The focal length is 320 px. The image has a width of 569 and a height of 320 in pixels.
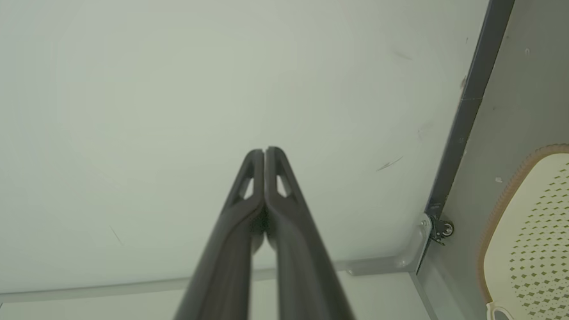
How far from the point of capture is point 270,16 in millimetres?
496

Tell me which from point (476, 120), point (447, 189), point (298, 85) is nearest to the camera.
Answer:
point (298, 85)

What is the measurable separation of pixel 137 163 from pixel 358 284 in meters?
0.644

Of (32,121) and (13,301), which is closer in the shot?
(32,121)

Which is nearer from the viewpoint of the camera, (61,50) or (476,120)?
(61,50)

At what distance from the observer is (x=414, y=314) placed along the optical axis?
82.0cm

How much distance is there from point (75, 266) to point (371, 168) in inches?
31.58

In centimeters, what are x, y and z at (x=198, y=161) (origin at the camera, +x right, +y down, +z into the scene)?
(-18.0, 0.3, 65.1)

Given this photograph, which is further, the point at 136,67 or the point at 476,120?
the point at 476,120

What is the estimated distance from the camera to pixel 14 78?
0.483 metres

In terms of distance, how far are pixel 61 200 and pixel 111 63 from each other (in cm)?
36.4

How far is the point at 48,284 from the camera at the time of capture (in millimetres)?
822

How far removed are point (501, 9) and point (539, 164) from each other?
31.1 centimetres

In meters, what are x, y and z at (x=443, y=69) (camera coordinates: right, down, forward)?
(0.294, -0.169, 0.609)

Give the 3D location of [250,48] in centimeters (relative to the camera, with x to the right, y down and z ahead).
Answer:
(-5.7, -18.7, 52.3)

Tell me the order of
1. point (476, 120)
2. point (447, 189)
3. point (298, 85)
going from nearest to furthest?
point (298, 85) → point (476, 120) → point (447, 189)

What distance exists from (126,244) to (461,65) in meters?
0.841

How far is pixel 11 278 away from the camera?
78.6 cm

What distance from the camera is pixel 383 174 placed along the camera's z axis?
2.473 ft

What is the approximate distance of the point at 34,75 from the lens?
486 mm

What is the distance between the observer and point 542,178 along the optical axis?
16.28 inches

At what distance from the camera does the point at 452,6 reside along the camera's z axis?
0.536m

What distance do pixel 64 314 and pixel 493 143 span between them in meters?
1.095
